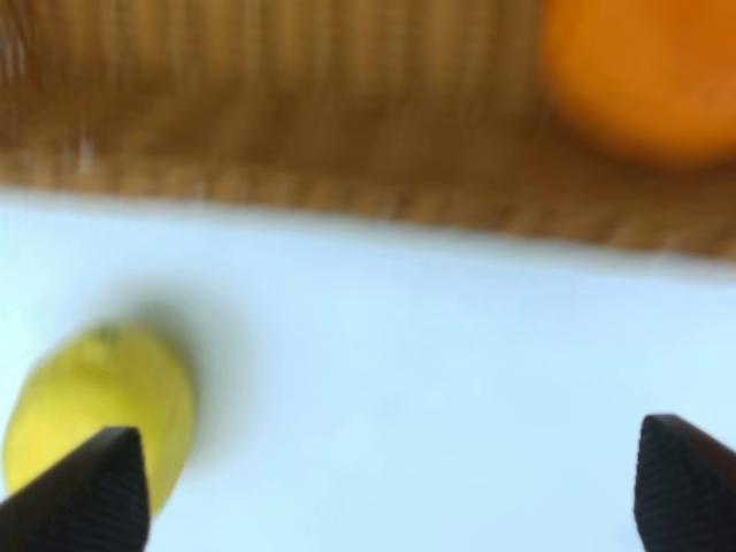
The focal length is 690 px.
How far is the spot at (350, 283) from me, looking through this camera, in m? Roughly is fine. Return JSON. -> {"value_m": 0.28}
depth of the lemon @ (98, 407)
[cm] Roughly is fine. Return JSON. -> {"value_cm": 25}
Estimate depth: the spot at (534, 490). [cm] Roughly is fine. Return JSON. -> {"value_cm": 29}
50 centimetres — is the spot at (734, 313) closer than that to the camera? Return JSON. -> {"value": true}
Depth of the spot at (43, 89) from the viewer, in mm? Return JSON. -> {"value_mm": 240}
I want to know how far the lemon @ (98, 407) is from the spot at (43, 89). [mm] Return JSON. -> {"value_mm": 113}
